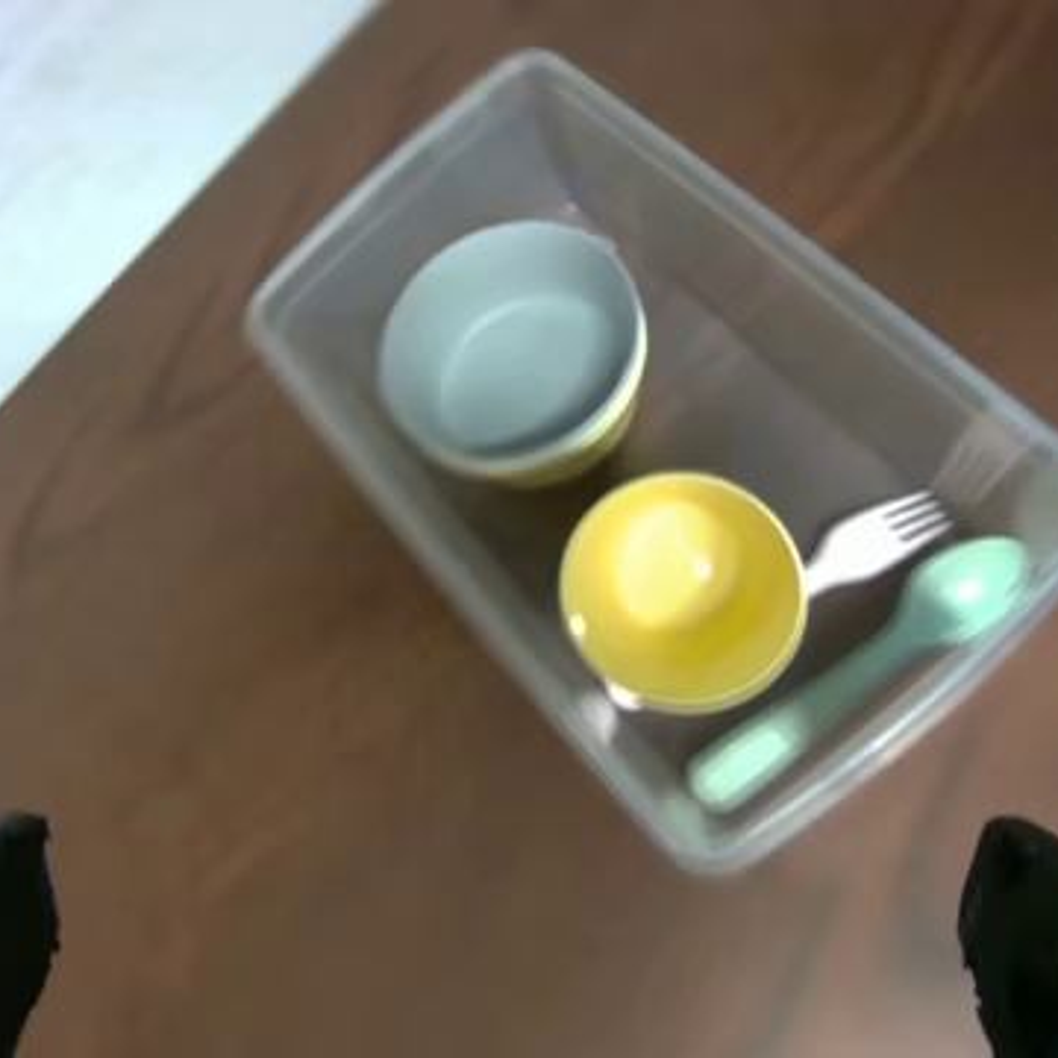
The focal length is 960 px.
Question: Which direction, left or right, would a camera pan that heads toward the container located at (812,401)?
Answer: Right

Question: If both were moved onto an empty tray, which would take up more of its surface, the yellow bowl located at (680,571) or the container located at (812,401)?
Answer: The container

